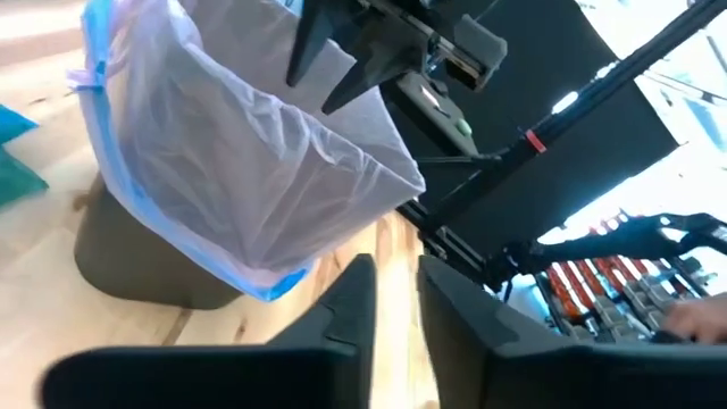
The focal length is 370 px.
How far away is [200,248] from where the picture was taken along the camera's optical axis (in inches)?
9.90

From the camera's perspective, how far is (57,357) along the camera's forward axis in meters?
0.25

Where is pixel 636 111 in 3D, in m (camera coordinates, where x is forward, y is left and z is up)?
(2.408, -1.787, 0.637)

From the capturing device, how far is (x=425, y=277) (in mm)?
89

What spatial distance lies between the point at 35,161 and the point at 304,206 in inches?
10.36

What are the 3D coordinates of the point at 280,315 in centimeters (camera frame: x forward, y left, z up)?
(41.7, 9.8, -12.2)

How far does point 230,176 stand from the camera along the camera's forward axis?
235 millimetres

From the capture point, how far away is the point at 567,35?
7.627 ft

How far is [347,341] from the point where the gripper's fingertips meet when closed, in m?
0.05

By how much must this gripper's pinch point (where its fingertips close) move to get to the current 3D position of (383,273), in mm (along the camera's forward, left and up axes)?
(520, -18, -92)

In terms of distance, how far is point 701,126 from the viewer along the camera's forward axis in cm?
279.6

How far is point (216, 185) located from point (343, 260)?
0.35 meters

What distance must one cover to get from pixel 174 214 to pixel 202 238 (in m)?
0.03

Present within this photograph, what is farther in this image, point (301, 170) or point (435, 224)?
point (435, 224)

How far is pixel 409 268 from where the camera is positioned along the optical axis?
2.332ft

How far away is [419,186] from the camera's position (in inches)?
10.72

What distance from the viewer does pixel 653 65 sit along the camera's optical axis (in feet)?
2.07

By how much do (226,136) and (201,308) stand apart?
0.21 meters

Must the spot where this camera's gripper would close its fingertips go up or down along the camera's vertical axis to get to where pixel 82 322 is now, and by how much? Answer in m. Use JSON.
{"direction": "down", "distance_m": 0.067}

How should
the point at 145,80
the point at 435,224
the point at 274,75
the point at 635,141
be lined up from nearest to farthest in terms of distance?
the point at 145,80, the point at 274,75, the point at 435,224, the point at 635,141

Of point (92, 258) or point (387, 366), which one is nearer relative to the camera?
point (92, 258)

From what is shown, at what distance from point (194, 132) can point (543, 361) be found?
22.1 centimetres

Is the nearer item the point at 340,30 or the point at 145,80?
the point at 145,80

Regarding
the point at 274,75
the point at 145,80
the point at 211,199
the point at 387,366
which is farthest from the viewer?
the point at 387,366

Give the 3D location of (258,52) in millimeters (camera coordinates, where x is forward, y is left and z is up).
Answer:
(333, 98, 141)

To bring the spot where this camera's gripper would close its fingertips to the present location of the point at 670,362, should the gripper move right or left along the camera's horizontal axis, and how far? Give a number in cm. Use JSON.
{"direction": "right", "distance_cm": 2.0}

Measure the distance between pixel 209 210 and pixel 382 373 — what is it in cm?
33.6
